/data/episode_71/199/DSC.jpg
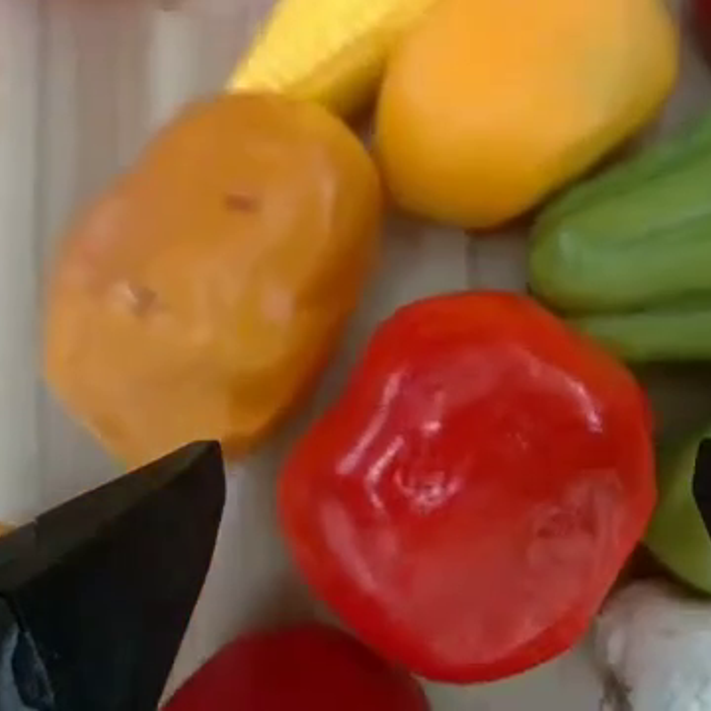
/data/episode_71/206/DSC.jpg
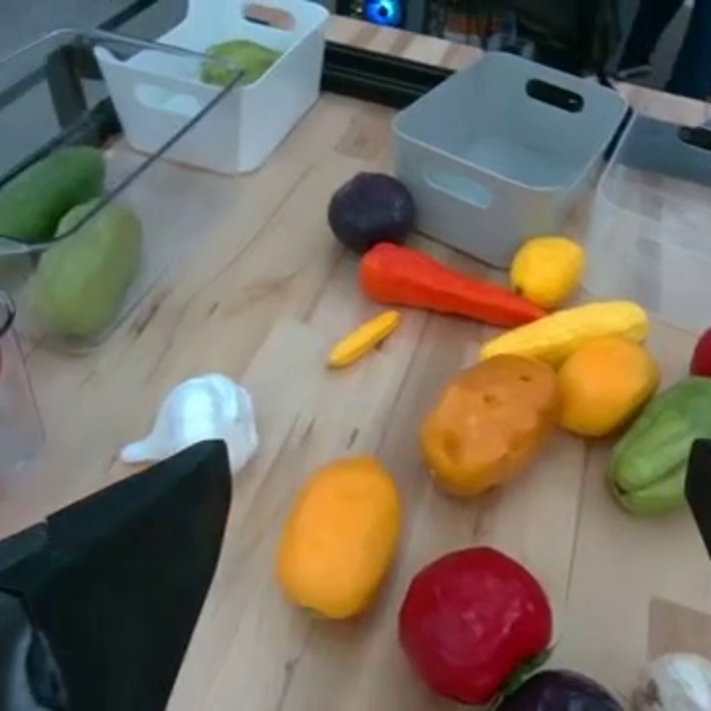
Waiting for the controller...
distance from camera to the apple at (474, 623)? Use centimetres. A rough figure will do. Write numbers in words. Twenty-six centimetres
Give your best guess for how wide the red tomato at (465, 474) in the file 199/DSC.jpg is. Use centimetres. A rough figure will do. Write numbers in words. Six centimetres
